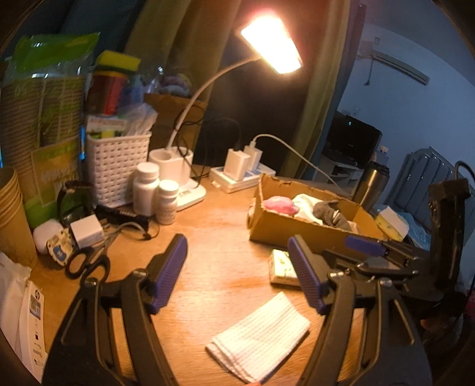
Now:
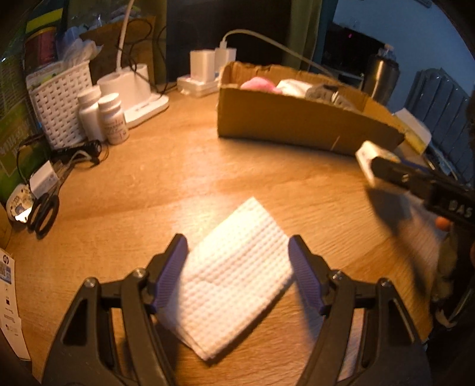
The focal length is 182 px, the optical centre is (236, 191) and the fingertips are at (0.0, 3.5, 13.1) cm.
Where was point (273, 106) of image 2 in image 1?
[292, 226]
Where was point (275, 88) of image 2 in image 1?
[293, 203]
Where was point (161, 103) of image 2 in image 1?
[201, 194]
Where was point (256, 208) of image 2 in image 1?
[283, 299]
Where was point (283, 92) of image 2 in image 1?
[298, 208]
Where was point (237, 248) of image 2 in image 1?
[273, 321]
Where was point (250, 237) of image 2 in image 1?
[280, 315]
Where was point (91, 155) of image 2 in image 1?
[143, 229]
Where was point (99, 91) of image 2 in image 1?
[158, 172]
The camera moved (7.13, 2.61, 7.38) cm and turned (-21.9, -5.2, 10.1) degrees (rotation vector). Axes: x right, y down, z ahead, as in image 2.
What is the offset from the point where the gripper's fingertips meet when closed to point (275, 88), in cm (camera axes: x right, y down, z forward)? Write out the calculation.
Match in image 1: (293, 203)
Lens distortion: noticeable, but triangulation still works here
Without the rotation = (293, 203) rotated by (21.9, 5.2, -10.1) degrees = (311, 118)
Parallax in x = 311 - 275 = 36 px
Pixels from centre = 311 - 236 = 75 px
Depth = (focal length · move right - pixels from centre · move ahead) / parallax = (182 · 7.13 - 75 · 7.38) / 36 = (1297.66 - 553.5) / 36 = 744.16 / 36 = 20.7 cm
Right of the camera ≈ 5.2 cm
Down from the camera ≈ -13.6 cm
From the fingertips = (right, down, depth) - fingertips = (5.2, -13.6, 20.7) - (0.0, 3.5, 13.1) = (5.2, -17.1, 7.6) cm
Is that point where the fingertips would close? no
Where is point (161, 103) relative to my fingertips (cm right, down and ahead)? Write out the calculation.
Match in image 1: (201, 194)
Lens distortion: too large to triangulate
Estimated depth ≈ 24.3 cm
Right of the camera ≈ -11.6 cm
Down from the camera ≈ -13.7 cm
From the fingertips = (right, down, depth) - fingertips = (-11.6, -13.7, 24.3) - (0.0, 3.5, 13.1) = (-11.6, -17.2, 11.2) cm
Is that point where the fingertips would close? no
